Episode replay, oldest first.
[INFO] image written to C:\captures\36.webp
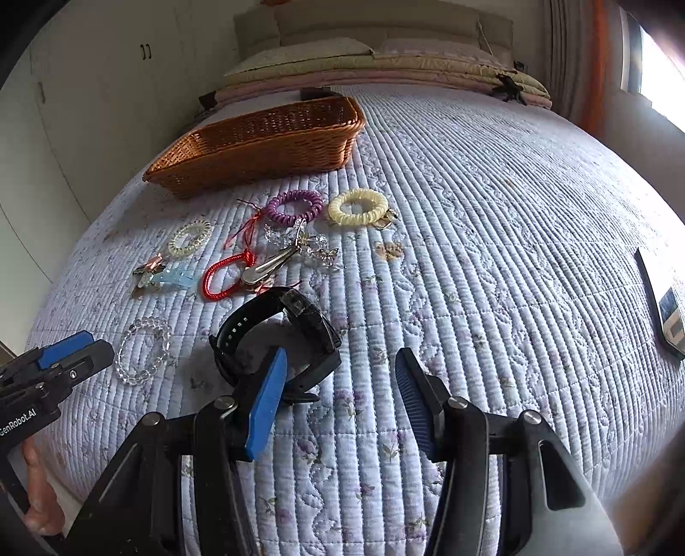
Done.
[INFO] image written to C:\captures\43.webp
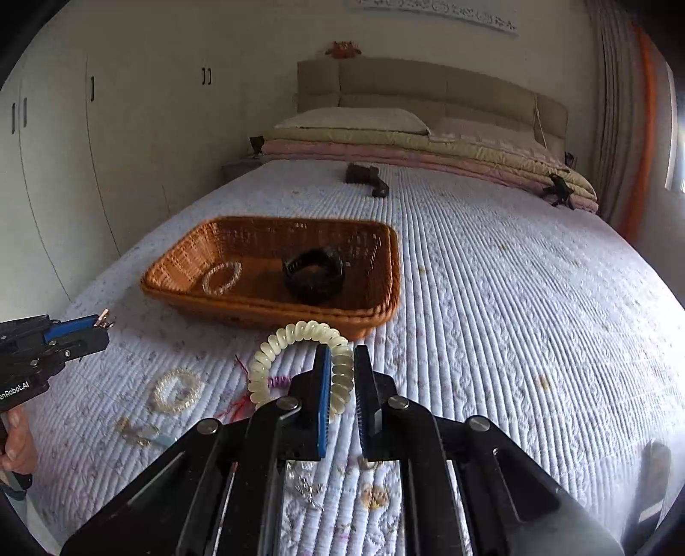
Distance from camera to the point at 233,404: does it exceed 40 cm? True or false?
false
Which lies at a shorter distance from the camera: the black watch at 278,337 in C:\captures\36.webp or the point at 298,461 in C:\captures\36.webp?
the point at 298,461 in C:\captures\36.webp
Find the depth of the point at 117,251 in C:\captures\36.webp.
24.9 cm
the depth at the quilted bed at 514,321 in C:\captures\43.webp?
28.4 cm
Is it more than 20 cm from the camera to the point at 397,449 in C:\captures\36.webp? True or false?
false
